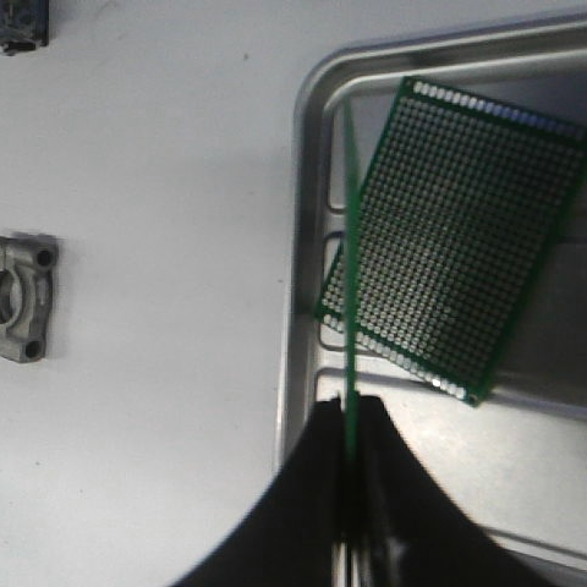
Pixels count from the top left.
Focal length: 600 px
how wide would u say the green perforated circuit board at (472, 180) is
A) 108 millimeters
B) 59 millimeters

B

